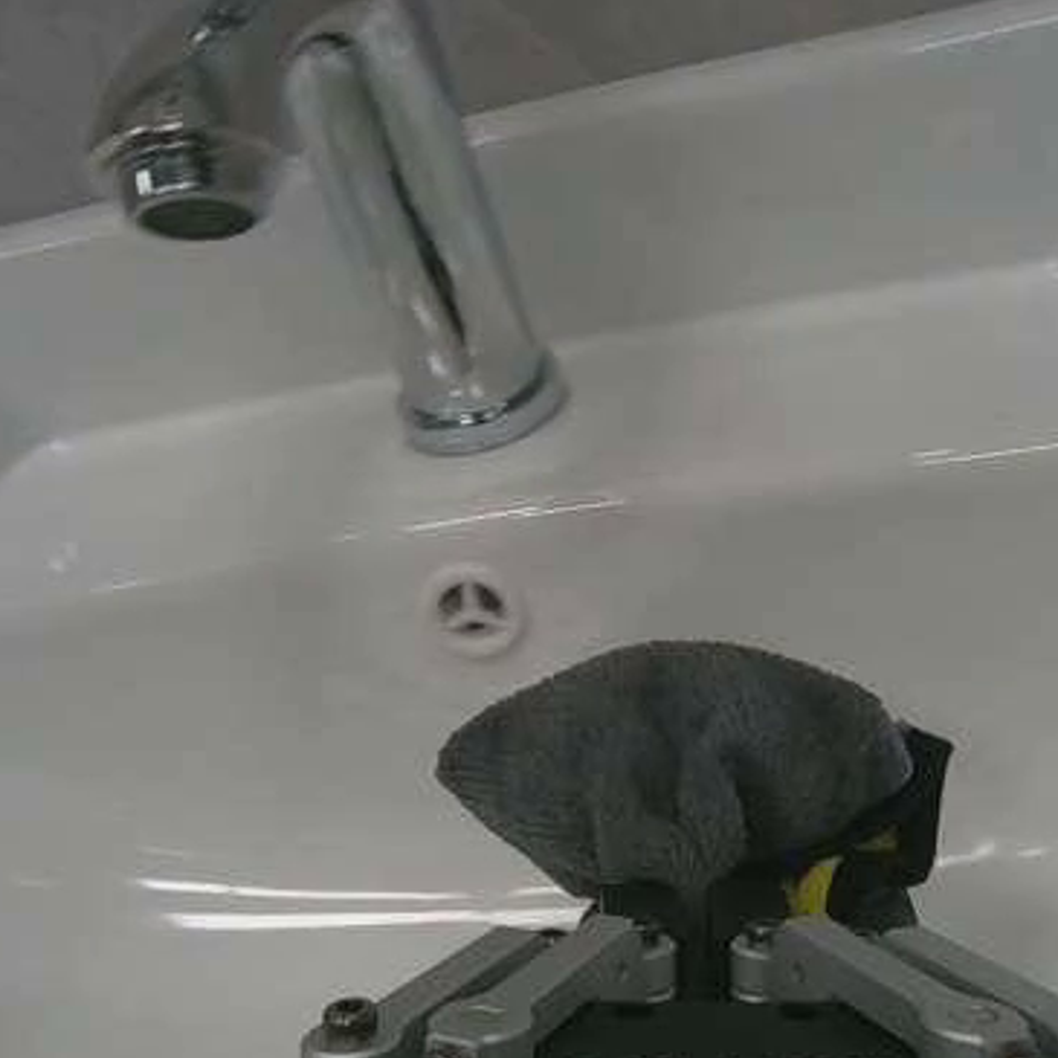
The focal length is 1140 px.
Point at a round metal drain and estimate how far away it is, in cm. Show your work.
Position in the image: (476, 613)
Opposite edges: (430, 611), (520, 611)
Apparent size = 520 - 430 = 90 px
True size ≈ 2.5 cm
Depth = focal length × true size / apparent size = 1140 × 2.5 / 90 = 31.7 cm
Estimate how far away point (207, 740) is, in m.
0.34
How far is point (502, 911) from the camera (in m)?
0.33
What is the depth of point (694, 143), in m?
0.32
